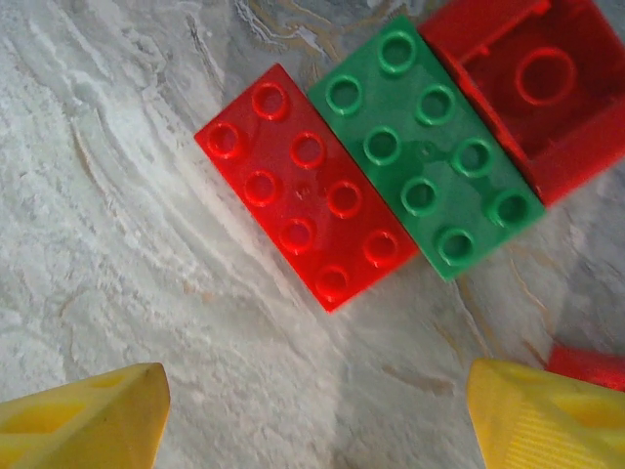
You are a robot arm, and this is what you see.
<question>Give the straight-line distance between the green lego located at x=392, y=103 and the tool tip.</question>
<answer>2.8 inches</answer>
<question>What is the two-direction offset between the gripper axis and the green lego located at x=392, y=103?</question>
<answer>right by 0.7 inches, up by 2.4 inches</answer>
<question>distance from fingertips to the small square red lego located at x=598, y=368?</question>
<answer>3.0 inches</answer>
